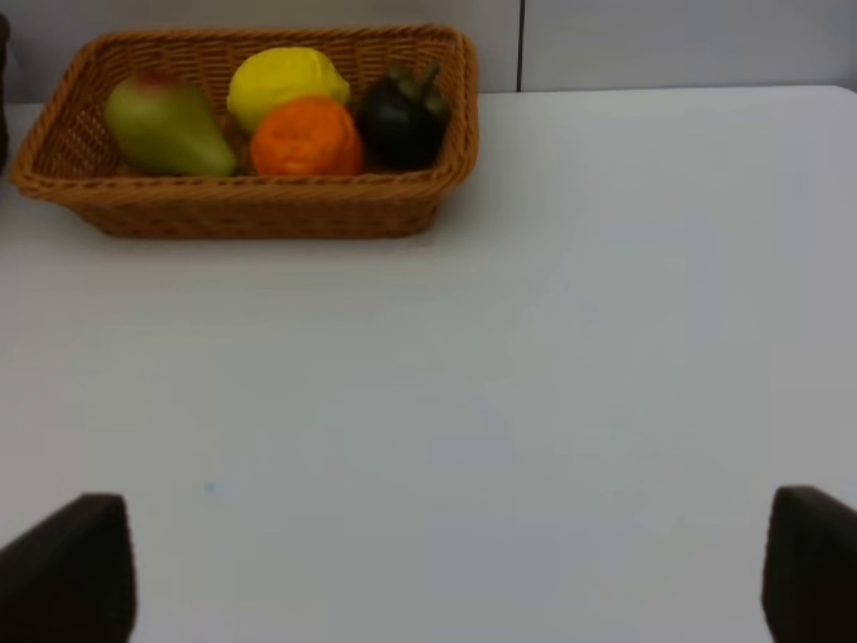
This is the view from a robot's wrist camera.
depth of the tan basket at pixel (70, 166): 21.7 in.
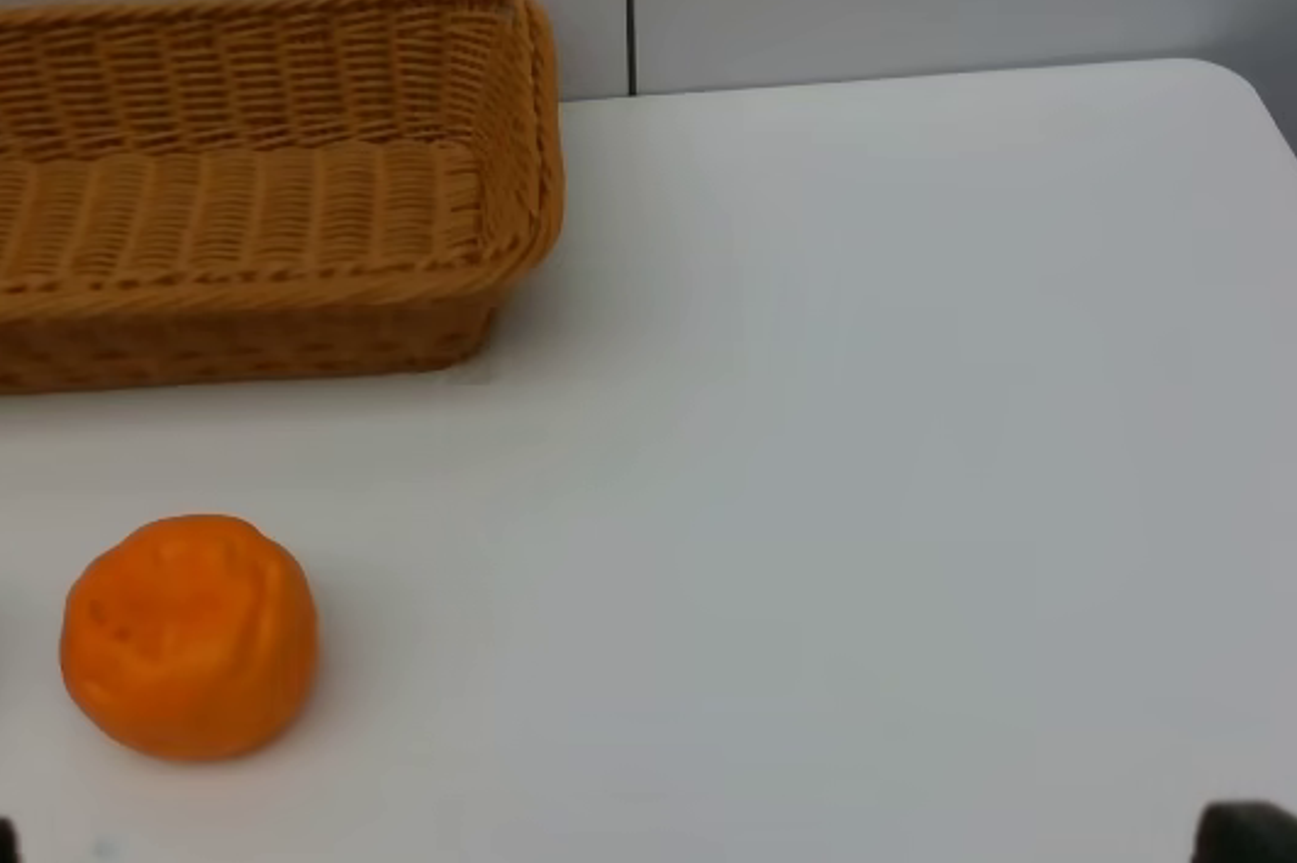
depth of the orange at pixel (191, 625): 16.8 in.
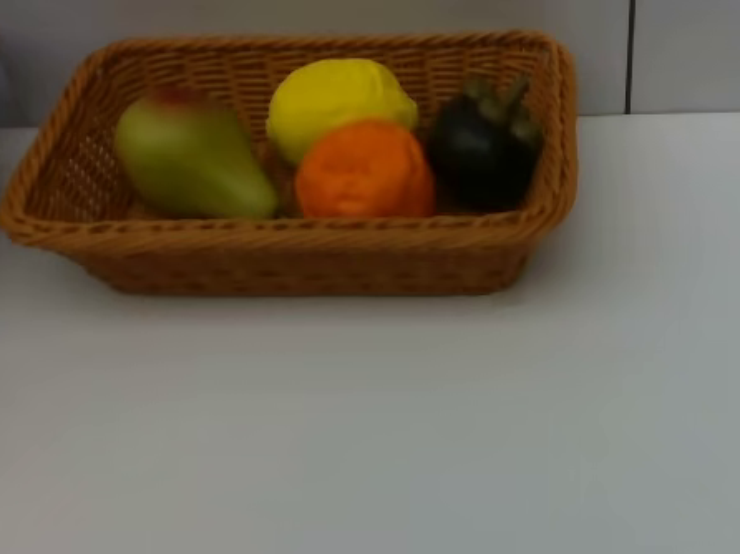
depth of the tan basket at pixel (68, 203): 21.6 in.
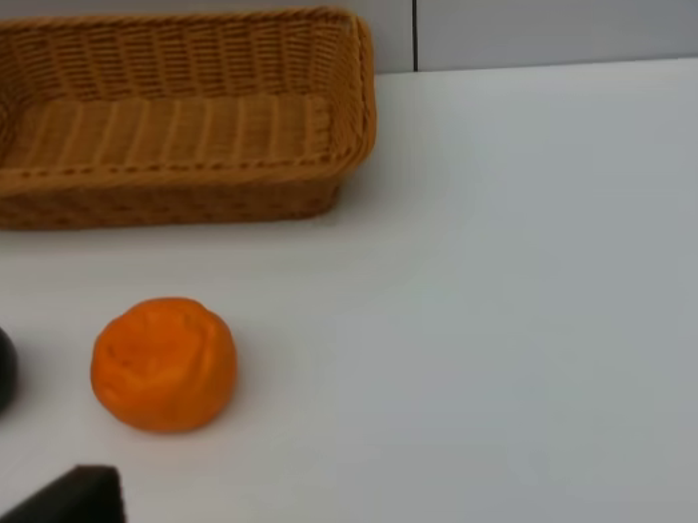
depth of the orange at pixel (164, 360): 16.5 in.
